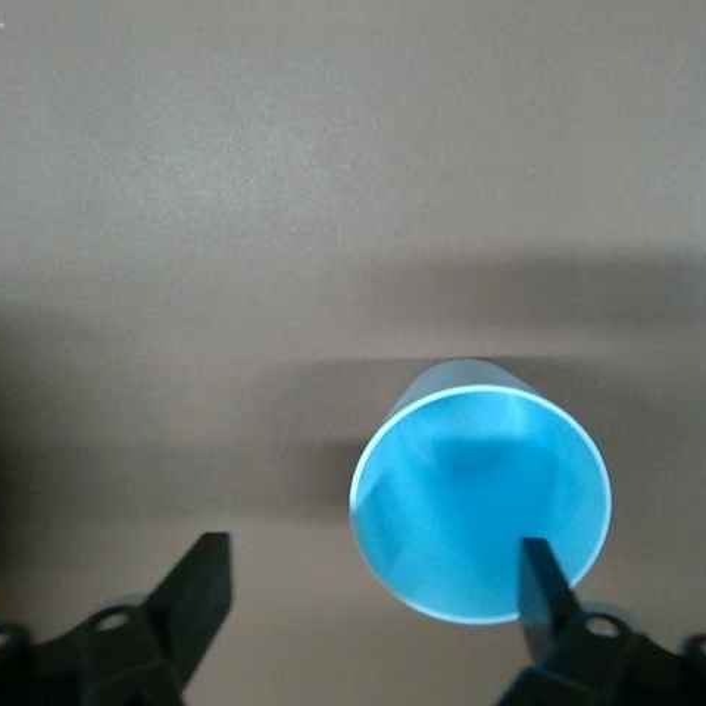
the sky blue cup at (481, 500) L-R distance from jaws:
Right 4cm.
